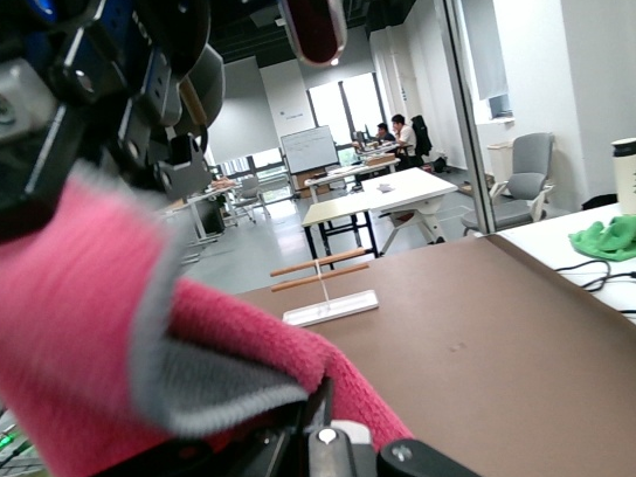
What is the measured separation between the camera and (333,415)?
14.4 cm

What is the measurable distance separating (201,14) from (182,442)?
16.4cm

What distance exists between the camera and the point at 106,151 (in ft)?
0.49

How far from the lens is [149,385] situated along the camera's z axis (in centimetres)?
10.9

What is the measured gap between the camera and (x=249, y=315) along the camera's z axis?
140 millimetres

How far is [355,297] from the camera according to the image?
1.11 meters

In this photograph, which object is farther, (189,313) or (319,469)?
(189,313)

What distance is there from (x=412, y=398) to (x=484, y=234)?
87.1 cm

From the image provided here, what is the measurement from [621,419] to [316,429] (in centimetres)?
56.1

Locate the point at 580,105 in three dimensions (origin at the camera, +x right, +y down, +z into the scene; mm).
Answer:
(1536, -778, 2556)

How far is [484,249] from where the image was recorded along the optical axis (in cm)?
126.3

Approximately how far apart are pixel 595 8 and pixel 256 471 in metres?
3.12

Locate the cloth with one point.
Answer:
(69, 306)

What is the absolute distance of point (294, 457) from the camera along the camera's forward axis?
4.78 inches

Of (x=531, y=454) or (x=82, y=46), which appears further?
(x=531, y=454)

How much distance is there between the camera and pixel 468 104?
1.35 meters

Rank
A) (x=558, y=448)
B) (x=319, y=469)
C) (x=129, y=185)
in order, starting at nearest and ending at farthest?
(x=319, y=469)
(x=129, y=185)
(x=558, y=448)

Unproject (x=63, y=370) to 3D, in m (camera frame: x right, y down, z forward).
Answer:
(-0.060, 0.031, 0.108)
